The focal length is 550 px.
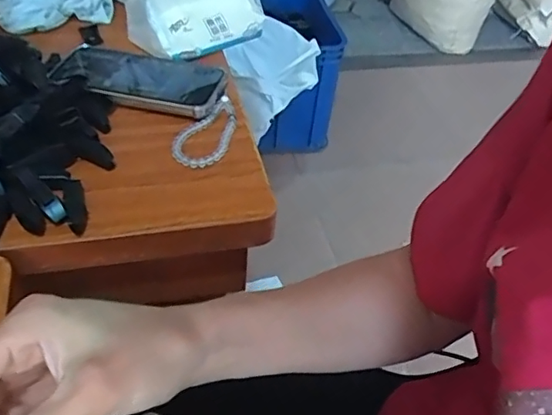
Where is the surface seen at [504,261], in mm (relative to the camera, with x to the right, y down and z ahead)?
(98, 24, 241)

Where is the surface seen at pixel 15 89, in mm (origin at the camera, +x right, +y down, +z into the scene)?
(-233, -105, 486)

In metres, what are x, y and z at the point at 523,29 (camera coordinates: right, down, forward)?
(0.862, -0.616, 1.999)

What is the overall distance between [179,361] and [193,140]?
0.289m

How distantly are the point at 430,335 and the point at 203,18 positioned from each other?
0.418 metres

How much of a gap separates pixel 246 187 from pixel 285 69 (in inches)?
23.53

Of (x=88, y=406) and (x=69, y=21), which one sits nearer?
(x=88, y=406)

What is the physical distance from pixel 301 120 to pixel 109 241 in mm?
1018

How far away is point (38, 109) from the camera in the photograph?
1.525 ft

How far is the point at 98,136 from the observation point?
1.591ft

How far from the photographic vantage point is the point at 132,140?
1.634ft

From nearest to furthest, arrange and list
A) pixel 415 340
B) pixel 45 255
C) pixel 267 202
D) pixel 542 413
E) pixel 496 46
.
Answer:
pixel 542 413 < pixel 415 340 < pixel 45 255 < pixel 267 202 < pixel 496 46

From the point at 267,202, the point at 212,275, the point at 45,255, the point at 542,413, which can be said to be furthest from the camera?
the point at 212,275

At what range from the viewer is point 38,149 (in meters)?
0.451

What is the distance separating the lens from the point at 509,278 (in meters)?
0.230

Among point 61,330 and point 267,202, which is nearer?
point 61,330

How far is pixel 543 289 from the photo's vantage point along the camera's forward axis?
204 mm

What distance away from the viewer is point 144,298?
19.51 inches

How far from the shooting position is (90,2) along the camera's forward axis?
2.153 ft

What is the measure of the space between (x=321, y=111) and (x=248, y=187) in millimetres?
996

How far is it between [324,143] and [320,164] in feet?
0.205

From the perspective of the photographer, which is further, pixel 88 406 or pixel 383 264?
pixel 383 264

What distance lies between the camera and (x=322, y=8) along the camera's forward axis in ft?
5.005
